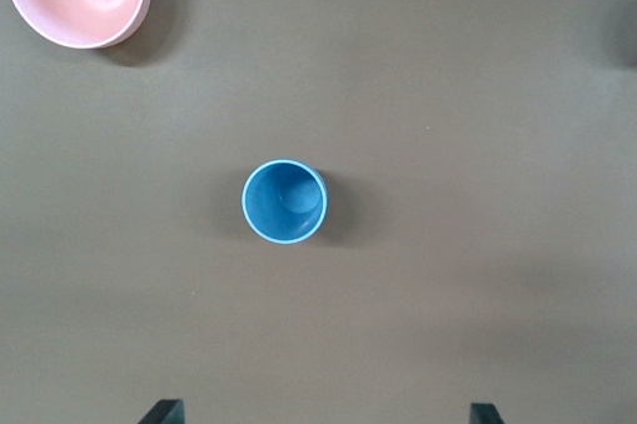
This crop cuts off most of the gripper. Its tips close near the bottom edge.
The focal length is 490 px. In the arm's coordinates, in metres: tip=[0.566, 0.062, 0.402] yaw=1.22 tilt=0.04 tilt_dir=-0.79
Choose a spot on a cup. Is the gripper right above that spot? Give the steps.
Cup: pixel (283, 199)
Spot straight below the gripper: (357, 235)
Error right in the image ~ -0.083 m
Error up in the image ~ 0.044 m
Image right, in the arm's axes = (cos(yaw), sin(yaw)) = (cos(1.22), sin(1.22)) = (0.344, 0.939)
Image up, in the arm's axes = (-sin(yaw), cos(yaw)) = (-0.939, 0.344)
Move = error right * image right + error up * image up = -0.083 * (0.344, 0.939) + 0.044 * (-0.939, 0.344) = (-0.070, -0.063) m
New position = tip + move = (0.566, 0.062) + (-0.070, -0.063) = (0.496, -0.001) m
Distance to move = sqrt((-0.070)**2 + (-0.063)**2) = 0.094 m
Lined up (within 0.02 m)? 0.094 >= 0.02, so no
